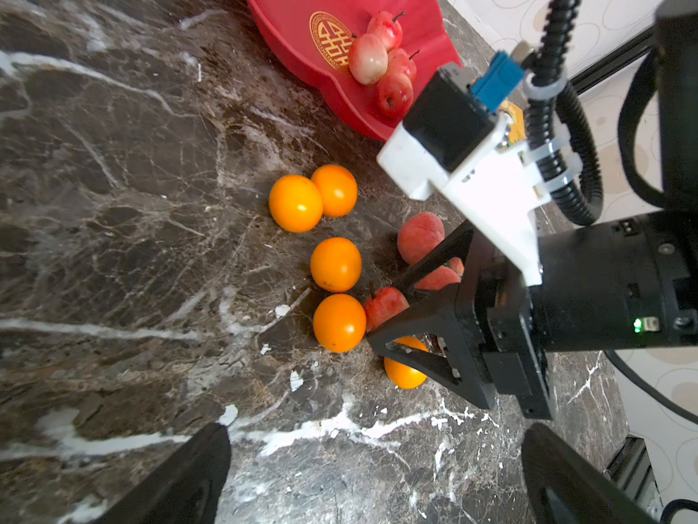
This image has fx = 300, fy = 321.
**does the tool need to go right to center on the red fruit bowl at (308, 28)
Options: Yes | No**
No

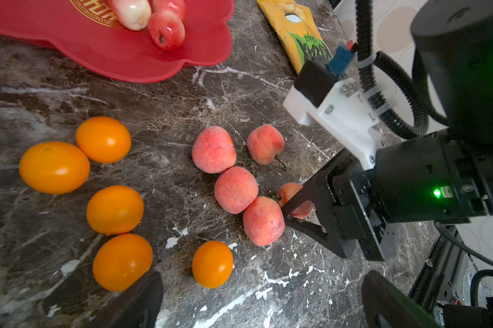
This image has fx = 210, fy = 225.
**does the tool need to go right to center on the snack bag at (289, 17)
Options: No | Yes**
Yes

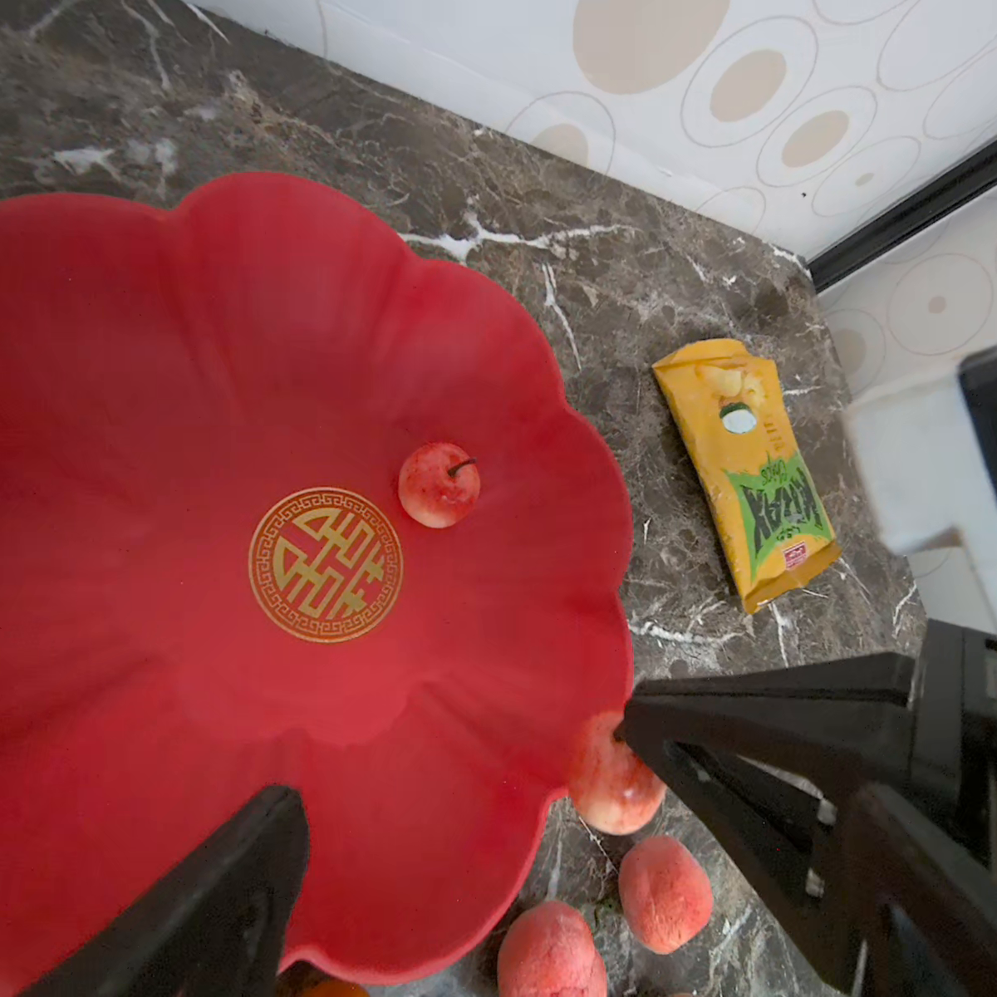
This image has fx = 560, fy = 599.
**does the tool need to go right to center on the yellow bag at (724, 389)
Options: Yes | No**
Yes

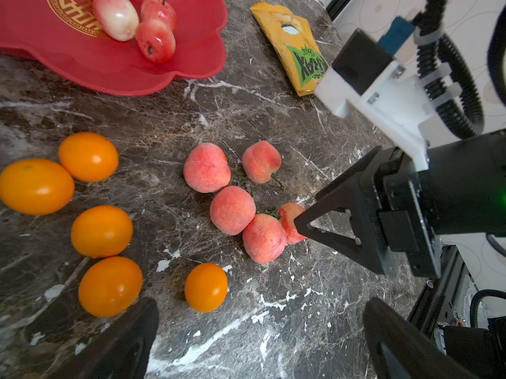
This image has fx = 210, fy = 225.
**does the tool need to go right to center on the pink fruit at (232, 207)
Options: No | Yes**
No

